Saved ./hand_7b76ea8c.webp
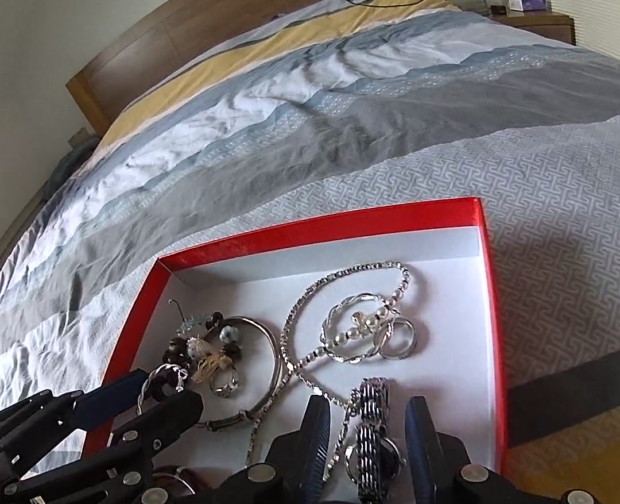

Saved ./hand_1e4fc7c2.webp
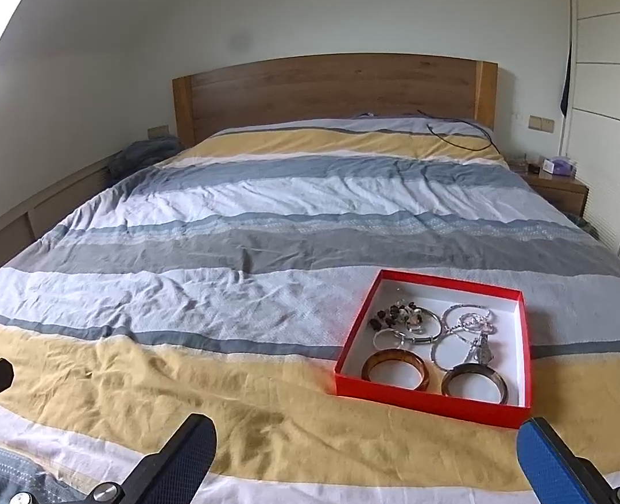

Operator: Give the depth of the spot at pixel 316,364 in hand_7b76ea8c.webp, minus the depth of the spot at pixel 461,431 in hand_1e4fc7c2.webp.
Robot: -4.6 inches
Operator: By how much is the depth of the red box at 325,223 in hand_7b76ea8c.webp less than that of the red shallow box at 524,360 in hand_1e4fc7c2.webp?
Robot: 5.9 inches
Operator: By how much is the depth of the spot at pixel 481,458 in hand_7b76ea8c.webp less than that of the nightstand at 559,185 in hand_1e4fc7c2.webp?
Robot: 54.3 inches
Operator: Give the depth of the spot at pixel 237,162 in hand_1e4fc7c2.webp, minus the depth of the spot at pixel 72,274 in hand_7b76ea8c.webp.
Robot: 40.5 inches
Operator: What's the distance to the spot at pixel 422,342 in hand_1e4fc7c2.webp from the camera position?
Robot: Approx. 16.1 inches
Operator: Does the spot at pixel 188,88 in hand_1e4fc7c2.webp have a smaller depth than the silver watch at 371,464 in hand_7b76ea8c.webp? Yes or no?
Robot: No
